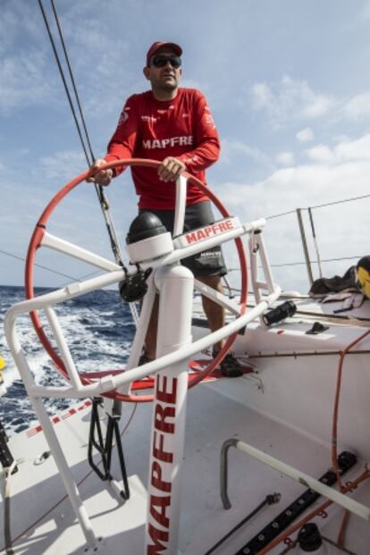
> how wide would u say the red long-sleeve shirt at <165, 140> is
(in meters) Round it.
0.6
> Which is farther from the spot the photo was taken from, the man at <177, 149> or the red wheel rim at <37, 244>?
man
> what length is the man at <177, 149>
(in meters) Round it.
1.9
